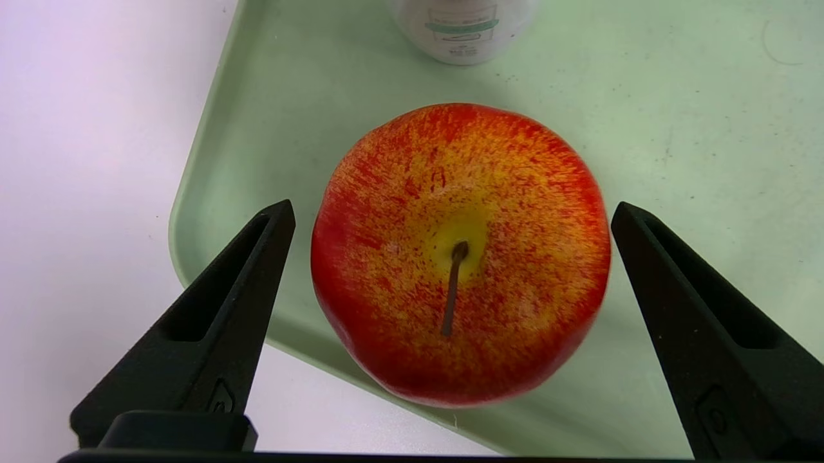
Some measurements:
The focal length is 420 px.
| the apple width, estimated (inches) | 2.7 |
| estimated depth of the apple (inches) | 3.7 |
